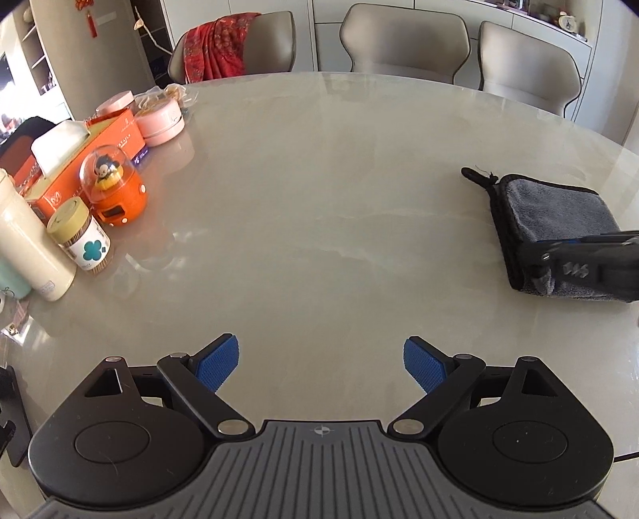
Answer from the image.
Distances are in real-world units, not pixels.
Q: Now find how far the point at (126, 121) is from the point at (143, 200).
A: Close to 16.2 cm.
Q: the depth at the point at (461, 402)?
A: Somewhere near 7.0 cm.
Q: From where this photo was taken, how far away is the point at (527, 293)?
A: Roughly 20.3 cm.
